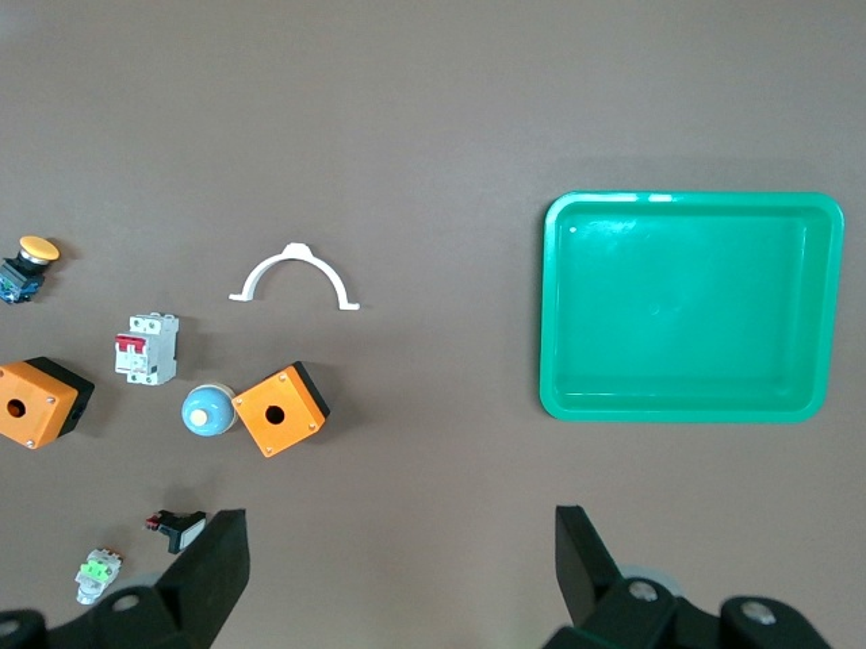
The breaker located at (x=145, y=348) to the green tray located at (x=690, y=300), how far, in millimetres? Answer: 629 mm
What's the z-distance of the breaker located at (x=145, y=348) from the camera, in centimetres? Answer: 57.7 cm
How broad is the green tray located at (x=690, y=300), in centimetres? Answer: 33.4 cm
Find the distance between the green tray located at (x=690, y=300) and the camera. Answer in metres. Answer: 0.621 m
